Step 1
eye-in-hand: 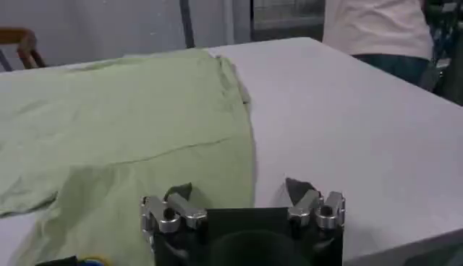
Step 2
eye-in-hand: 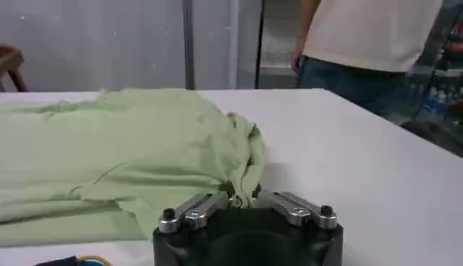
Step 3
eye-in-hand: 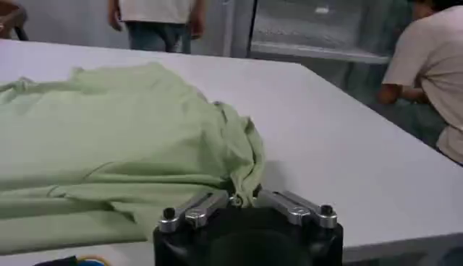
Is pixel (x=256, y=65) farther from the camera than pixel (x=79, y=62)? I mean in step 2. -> No
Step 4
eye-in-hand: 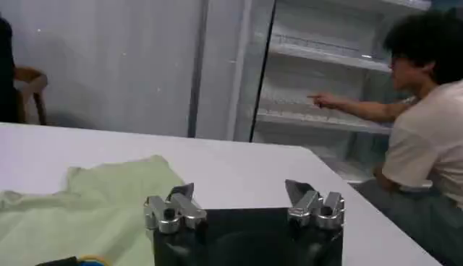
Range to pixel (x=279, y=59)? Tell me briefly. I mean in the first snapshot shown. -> I'd say 44.8 cm.
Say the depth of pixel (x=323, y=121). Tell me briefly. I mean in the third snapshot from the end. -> That's 38.3 cm.
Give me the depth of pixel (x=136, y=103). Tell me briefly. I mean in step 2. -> It's about 39.8 cm away.
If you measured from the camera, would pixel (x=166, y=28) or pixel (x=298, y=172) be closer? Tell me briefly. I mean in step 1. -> The nearer one is pixel (x=298, y=172).
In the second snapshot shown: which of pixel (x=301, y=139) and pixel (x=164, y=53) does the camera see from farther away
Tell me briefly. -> Probably pixel (x=164, y=53).
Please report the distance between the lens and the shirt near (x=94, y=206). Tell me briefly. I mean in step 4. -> That's 34.0 cm.
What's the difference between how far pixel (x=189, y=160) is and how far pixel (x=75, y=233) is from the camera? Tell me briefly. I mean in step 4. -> Looks like 23.4 cm.
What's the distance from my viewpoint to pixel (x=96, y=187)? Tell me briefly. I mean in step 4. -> Its depth is about 38.5 cm.
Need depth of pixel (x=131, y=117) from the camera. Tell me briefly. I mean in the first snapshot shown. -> 30.1 cm.
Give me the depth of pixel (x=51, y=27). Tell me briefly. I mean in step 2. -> Somewhere near 146.5 cm.
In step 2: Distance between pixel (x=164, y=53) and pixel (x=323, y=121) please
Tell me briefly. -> It's about 152.2 cm.
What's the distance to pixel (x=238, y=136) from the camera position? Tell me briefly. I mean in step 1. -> Its depth is about 26.6 cm.
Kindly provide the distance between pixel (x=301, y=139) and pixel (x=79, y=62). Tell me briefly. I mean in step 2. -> My estimate is 175.2 cm.
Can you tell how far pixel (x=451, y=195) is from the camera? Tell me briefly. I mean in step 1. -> About 19.9 cm from the camera.
